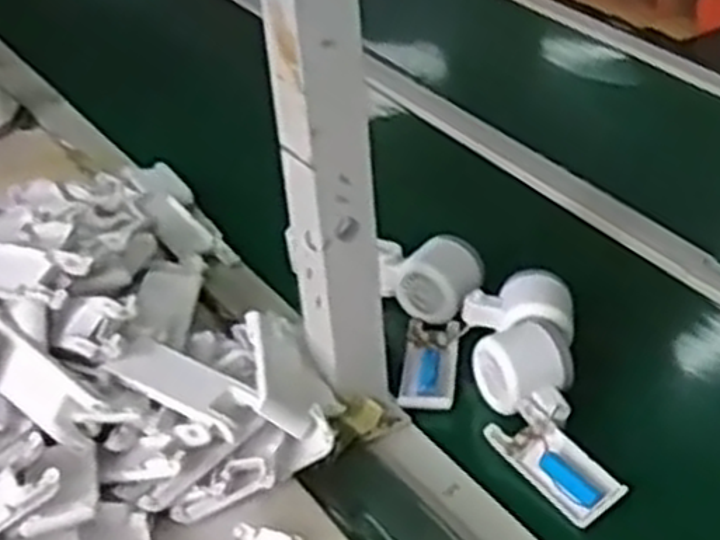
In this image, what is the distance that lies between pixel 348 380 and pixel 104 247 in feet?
0.677

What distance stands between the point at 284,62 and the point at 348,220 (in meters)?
0.099

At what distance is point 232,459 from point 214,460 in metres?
0.012

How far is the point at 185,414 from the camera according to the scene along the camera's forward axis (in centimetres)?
64.1

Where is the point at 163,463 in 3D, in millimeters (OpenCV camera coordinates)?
(-108, 113, 600)

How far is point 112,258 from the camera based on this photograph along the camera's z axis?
2.543 ft

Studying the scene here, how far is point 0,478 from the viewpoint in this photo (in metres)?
0.602

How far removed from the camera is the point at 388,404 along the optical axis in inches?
27.69

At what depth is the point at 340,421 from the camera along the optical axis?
26.59 inches

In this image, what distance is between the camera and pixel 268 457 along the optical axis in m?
0.621

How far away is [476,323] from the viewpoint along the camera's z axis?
30.07 inches

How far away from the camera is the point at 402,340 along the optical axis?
0.793 m

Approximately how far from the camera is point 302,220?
0.646 metres

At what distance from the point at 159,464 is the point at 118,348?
3.59 inches

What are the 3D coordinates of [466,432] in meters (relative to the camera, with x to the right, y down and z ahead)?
(0.076, 0.115, 0.696)

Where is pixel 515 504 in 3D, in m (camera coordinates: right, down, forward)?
(0.107, 0.162, 0.670)
